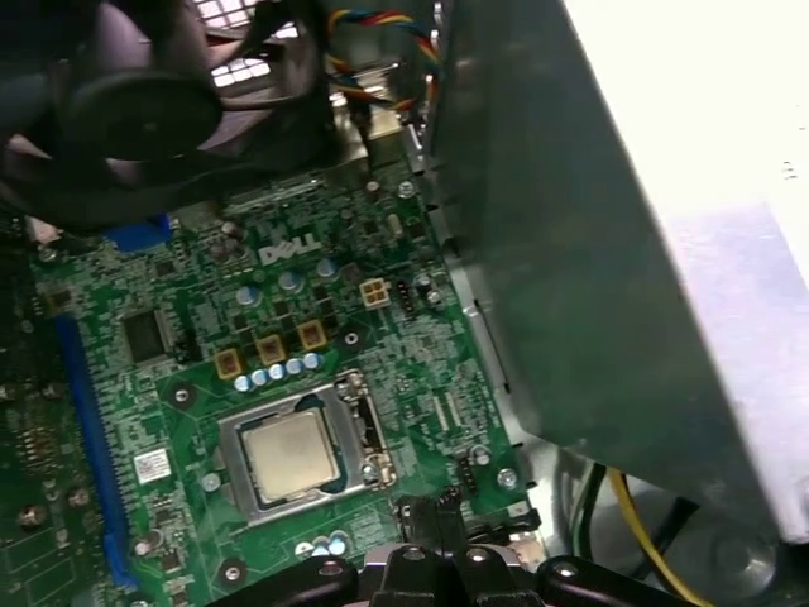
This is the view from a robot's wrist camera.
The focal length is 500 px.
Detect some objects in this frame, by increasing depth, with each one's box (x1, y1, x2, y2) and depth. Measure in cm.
1. gray metal box: [429, 0, 809, 543]; 8.5 cm
2. black cooling fan: [0, 0, 336, 233]; 11.6 cm
3. multicolored wire bundle: [326, 9, 440, 111]; 18.1 cm
4. yellow cable: [608, 468, 713, 607]; 18.3 cm
5. blue expansion slot: [54, 315, 137, 588]; 19.0 cm
6. silver CPU processor: [219, 371, 396, 526]; 20.4 cm
7. green motherboard: [33, 161, 528, 606]; 21.0 cm

